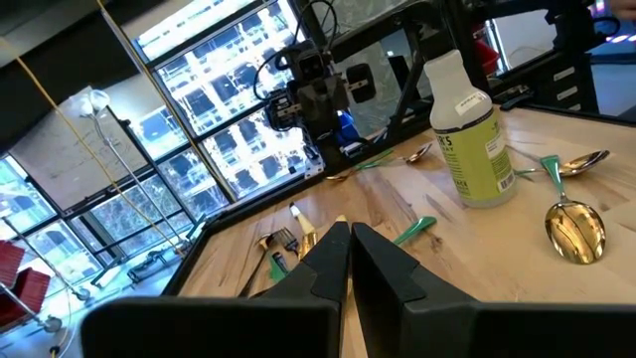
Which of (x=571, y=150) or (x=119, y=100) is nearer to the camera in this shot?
(x=571, y=150)

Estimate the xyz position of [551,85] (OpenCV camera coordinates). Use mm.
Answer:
(572, -243, 791)

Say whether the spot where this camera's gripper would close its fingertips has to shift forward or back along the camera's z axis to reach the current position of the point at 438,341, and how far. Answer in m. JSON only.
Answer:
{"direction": "back", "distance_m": 0.064}

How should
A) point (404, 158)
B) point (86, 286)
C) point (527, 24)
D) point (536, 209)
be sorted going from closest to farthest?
point (536, 209)
point (404, 158)
point (527, 24)
point (86, 286)

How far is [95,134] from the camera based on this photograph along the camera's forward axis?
3.383 m

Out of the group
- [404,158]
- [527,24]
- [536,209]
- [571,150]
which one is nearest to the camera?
[536,209]

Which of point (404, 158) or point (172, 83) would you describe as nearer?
point (404, 158)

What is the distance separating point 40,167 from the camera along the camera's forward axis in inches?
136.36

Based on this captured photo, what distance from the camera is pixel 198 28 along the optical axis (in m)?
3.345

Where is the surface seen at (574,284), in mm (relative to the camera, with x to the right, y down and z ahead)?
(220, 88, 275)

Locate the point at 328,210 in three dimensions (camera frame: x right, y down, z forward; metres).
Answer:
(0.015, 0.056, 0.661)

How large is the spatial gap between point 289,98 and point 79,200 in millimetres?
4033

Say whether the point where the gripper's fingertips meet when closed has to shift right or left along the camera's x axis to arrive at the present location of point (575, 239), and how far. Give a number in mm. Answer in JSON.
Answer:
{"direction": "right", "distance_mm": 223}

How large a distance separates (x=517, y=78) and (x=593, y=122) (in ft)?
1.198

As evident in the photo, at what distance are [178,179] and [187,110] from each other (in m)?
0.784

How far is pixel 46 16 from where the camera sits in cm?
310.3

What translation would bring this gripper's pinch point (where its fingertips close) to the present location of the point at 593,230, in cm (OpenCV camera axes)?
(23.7, 2.4, 17.8)

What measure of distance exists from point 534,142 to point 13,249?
4674mm

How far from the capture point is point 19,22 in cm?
309.1

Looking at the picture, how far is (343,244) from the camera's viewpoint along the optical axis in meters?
0.084

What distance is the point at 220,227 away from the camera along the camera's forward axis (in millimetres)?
873

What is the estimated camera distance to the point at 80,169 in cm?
350.3

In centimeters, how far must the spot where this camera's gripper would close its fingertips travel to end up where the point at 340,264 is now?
3.7

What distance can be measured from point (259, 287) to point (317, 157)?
50.1cm

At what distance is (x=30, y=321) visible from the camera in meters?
3.361

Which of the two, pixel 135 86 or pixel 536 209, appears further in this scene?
pixel 135 86

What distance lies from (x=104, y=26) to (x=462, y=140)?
397.1cm
